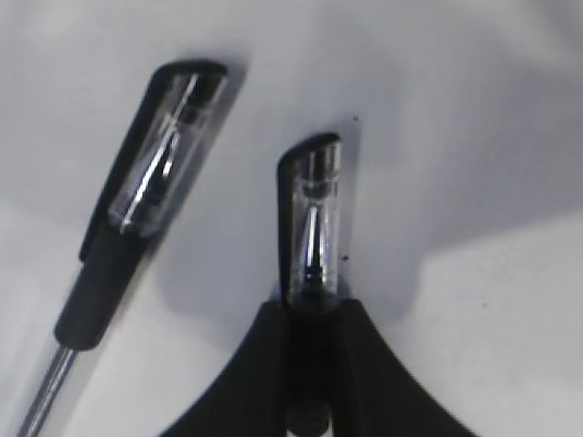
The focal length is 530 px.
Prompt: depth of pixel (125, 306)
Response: around 0.13 metres

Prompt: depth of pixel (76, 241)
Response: around 0.12 metres

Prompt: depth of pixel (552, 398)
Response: around 0.12 metres

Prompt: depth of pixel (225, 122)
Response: around 0.11 metres

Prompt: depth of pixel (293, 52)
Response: around 0.10 metres

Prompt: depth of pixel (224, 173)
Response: around 0.11 metres

